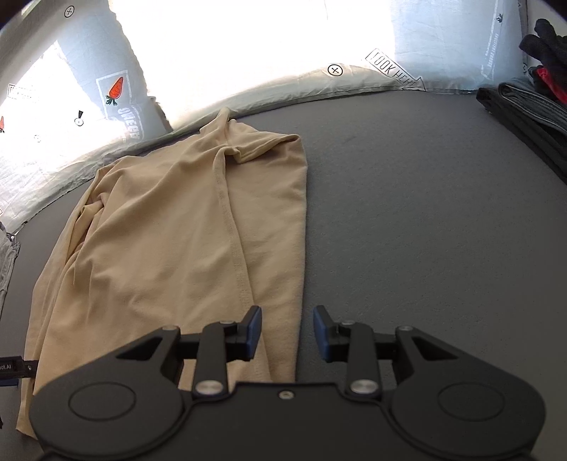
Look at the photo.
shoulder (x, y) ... not visible
range the spot at pixel (292,79) to the pale printed sheet at (354,76) (cm) ... 12
